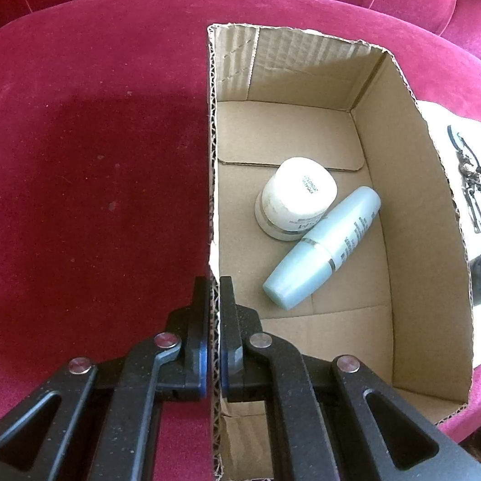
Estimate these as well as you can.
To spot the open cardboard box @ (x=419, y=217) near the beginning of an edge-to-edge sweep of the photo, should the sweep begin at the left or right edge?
right
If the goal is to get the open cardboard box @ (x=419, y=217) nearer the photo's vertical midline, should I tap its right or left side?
right
